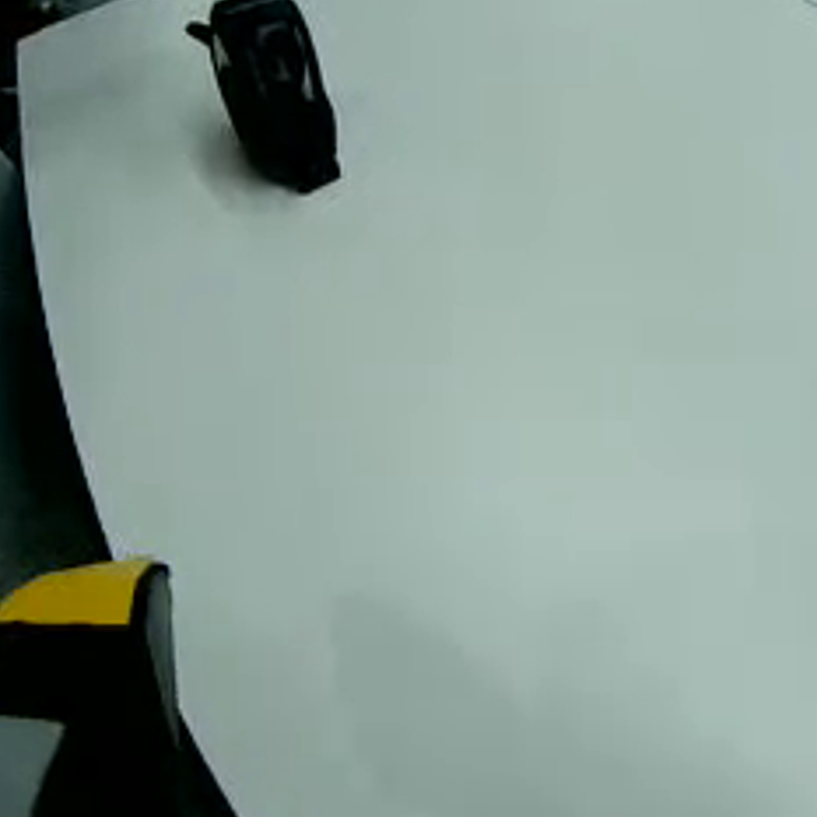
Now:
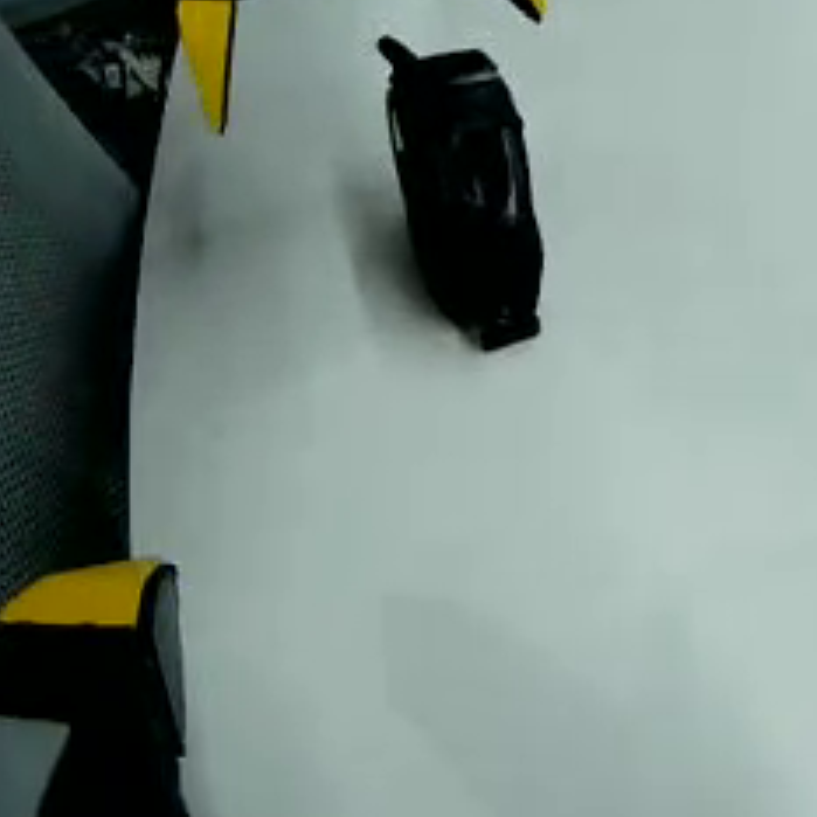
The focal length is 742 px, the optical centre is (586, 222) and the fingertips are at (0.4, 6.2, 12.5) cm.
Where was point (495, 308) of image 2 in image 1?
[307, 165]
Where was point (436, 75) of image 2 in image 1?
[238, 3]
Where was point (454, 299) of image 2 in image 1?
[275, 166]
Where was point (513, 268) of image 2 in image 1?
[316, 131]
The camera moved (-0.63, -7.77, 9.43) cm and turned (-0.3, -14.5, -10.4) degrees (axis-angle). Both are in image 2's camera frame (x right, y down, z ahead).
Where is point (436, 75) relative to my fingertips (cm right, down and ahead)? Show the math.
Match in image 1: (238, 3)
Lens distortion: too large to triangulate
Depth ≈ 26.8 cm
Right of the camera ≈ -5.6 cm
Down from the camera ≈ -5.5 cm
Offset = (right, down, depth) - fingertips = (-5.6, -5.5, 26.8) - (0.4, 6.2, 12.5) = (-6.0, -11.7, 14.3) cm
Would closing now pinch that exact spot? no
